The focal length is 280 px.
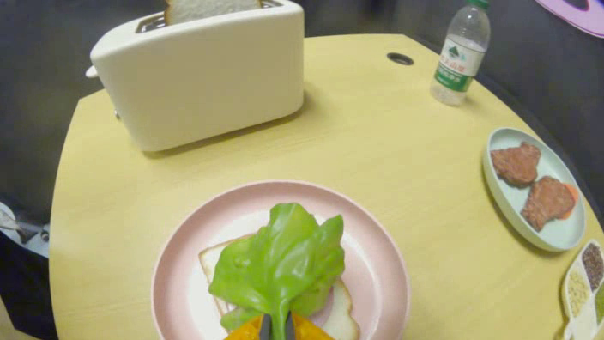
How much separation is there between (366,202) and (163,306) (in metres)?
0.212

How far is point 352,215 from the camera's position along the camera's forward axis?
8.83 inches

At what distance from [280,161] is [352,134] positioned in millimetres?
99

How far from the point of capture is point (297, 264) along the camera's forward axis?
136 millimetres

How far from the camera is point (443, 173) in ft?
0.996

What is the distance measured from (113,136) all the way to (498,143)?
1.733ft

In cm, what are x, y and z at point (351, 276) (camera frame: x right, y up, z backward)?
(4.0, -9.4, -20.5)

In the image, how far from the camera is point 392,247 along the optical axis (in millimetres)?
202

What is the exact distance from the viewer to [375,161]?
1.007ft

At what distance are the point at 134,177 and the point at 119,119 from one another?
0.141 m

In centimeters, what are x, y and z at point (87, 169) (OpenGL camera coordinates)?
(-26.8, 1.2, -28.2)

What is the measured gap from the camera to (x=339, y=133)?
1.097ft

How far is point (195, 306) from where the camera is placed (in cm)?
18.0

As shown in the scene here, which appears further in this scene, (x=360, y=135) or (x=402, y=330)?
(x=360, y=135)

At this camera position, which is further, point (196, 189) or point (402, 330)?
point (196, 189)

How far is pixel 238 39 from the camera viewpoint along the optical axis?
0.224 meters

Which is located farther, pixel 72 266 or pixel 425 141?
pixel 425 141

